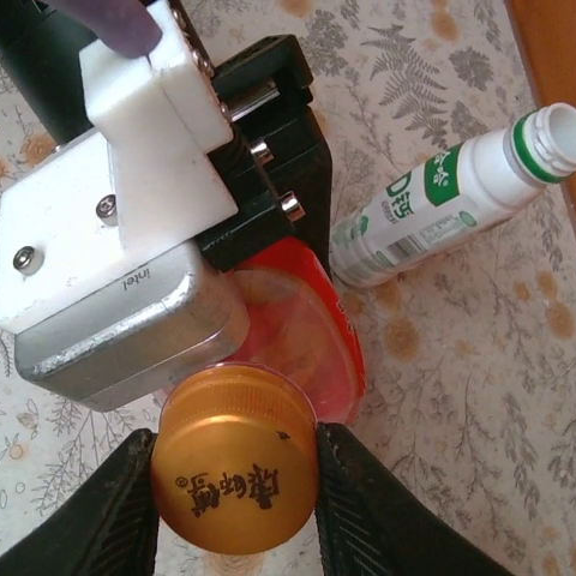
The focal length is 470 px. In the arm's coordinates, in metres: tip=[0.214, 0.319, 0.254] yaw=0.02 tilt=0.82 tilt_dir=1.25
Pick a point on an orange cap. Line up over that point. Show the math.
Orange cap: at (234, 480)
Spot straight below the gripper: (235, 448)
Gap right in the picture ≈ -0.006 m
Gap up in the picture ≈ -0.005 m
Picture right, in the arm's axes = (cos(yaw), sin(yaw)) = (cos(0.02), sin(0.02)) = (1.000, 0.020)
Picture up, in the arm's axes = (-sin(yaw), cos(yaw)) = (-0.020, 1.000)
Move = gap right · picture right + gap up · picture up = -0.006 · (1.000, 0.020) + (-0.005) · (-0.020, 1.000) = (-0.006, -0.005) m
Target = tip + move = (0.214, 0.319) + (-0.006, -0.005) = (0.208, 0.314) m
Distance to move = √((-0.006)² + (-0.005)²) = 0.008 m
Already lined up (within 0.02 m)? 0.008 < 0.02, so yes
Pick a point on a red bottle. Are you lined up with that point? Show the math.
Red bottle: at (321, 330)
Spot straight below the gripper: (235, 448)
Gap right in the picture ≈ 0.024 m
Gap up in the picture ≈ 0.027 m
Picture right, in the arm's axes = (cos(yaw), sin(yaw)) = (cos(0.02), sin(0.02)) = (1.000, 0.020)
Picture up, in the arm's axes = (-sin(yaw), cos(yaw)) = (-0.020, 1.000)
Move = gap right · picture right + gap up · picture up = 0.024 · (1.000, 0.020) + 0.027 · (-0.020, 1.000) = (0.023, 0.027) m
Target = tip + move = (0.214, 0.319) + (0.023, 0.027) = (0.237, 0.346) m
Distance to move = √(0.023² + 0.027²) = 0.035 m
Lined up (within 0.02 m)? 0.035 ≥ 0.02, so no
